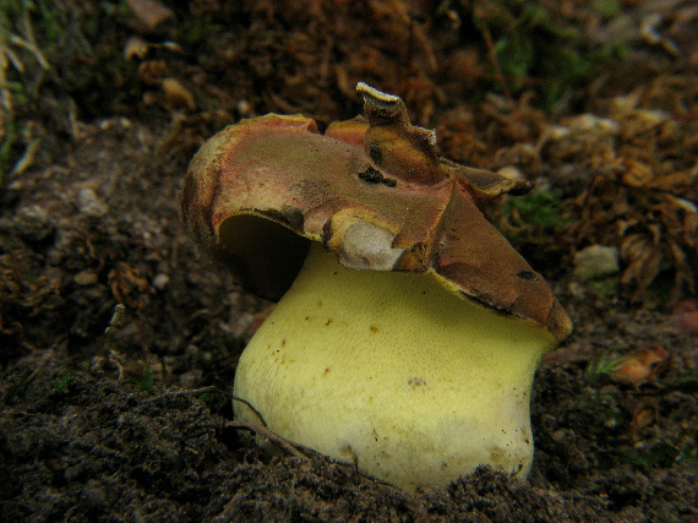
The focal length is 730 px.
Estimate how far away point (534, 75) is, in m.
0.31
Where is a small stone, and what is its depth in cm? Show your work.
Pixel: (596, 262)
Edge pixels: (574, 267), (617, 257)
Span in pixels = √((617 − 574)² + (267 − 257)²) = 44 px
Physical span ≈ 1.4 cm
Depth = focal length × physical span ÷ span in pixels = 730 × 1.4 ÷ 44 = 23.2 cm
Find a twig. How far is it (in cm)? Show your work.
Pixel: (268, 436)
Edge pixels: (228, 421), (309, 458)
Span in pixels = √((309 − 228)² + (458 − 421)²) = 89 px
Physical span ≈ 1.8 cm
Depth = focal length × physical span ÷ span in pixels = 730 × 1.8 ÷ 89 = 14.8 cm
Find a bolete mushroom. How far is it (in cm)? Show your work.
Pixel: (376, 293)
Edge pixels: (251, 120), (512, 473)
Span in pixels = √((512 − 251)² + (473 − 120)²) = 439 px
Physical span ≈ 9.0 cm
Depth = focal length × physical span ÷ span in pixels = 730 × 9.0 ÷ 439 = 15.0 cm
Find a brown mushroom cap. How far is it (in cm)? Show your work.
Pixel: (358, 208)
Edge pixels: (189, 168), (563, 311)
Span in pixels = √((563 − 189)² + (311 − 168)²) = 400 px
Physical span ≈ 8.1 cm
Depth = focal length × physical span ÷ span in pixels = 730 × 8.1 ÷ 400 = 14.8 cm
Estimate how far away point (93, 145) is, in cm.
23.1
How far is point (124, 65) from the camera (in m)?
0.24
